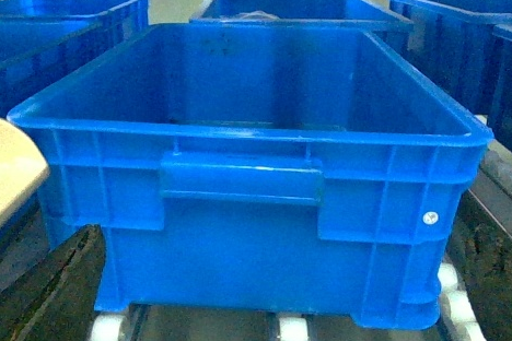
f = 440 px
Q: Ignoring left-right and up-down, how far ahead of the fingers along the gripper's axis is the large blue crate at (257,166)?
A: 15.0 centimetres
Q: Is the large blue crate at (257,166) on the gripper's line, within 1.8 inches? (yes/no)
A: no
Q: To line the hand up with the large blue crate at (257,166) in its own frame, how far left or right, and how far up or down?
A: left 0.2 centimetres and down 7.8 centimetres
